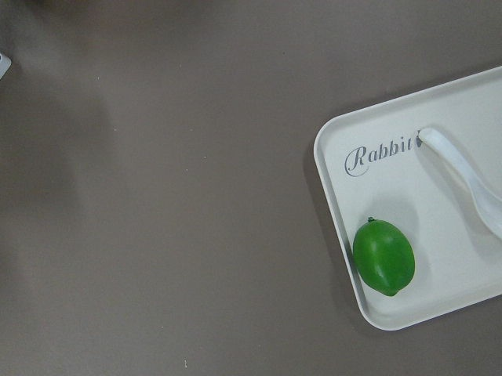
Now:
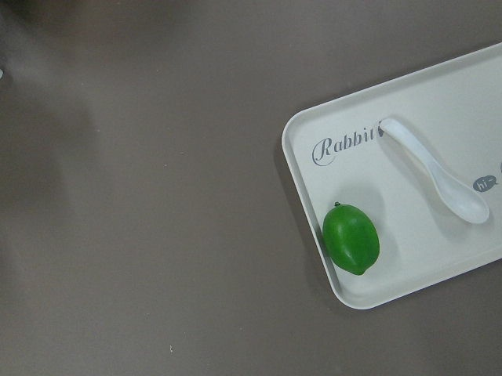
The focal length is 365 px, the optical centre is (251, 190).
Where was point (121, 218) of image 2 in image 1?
[136, 225]
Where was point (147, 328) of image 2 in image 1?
[160, 342]
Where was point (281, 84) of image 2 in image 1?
[314, 85]
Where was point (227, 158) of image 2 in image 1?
[253, 164]
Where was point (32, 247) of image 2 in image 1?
[40, 252]
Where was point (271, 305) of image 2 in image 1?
[293, 322]
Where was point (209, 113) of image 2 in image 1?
[235, 114]
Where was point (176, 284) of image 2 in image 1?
[193, 297]
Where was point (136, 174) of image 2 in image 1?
[154, 177]
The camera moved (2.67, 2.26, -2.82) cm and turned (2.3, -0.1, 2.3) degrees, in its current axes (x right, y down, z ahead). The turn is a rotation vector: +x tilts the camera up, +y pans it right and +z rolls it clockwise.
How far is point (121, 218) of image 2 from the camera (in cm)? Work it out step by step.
Same point in image 1: (136, 225)
Lens distortion: small
Without the rotation = (136, 225) rotated by (-2.3, 0.1, -2.3) degrees = (138, 244)
Parallax in y = 244 - 218 = 26 px
Pixels from centre = 244 - 190 = 54 px
Depth = (focal length · move down - pixels from centre · move ahead) / parallax = (365 · 2.26 - 54 · (-2.82)) / 26 = (824.9 - (-152.28)) / 26 = 977.18 / 26 = 37.6 cm
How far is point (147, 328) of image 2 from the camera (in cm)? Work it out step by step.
Same point in image 1: (160, 342)
Lens distortion: small
Without the rotation = (160, 342) rotated by (-2.3, 0.1, -2.3) degrees = (166, 363)
Parallax in y = 363 - 328 = 35 px
Pixels from centre = 363 - 190 = 173 px
Depth = (focal length · move down - pixels from centre · move ahead) / parallax = (365 · 2.26 - 173 · (-2.82)) / 35 = (824.9 - (-487.86)) / 35 = 1312.76 / 35 = 37.5 cm
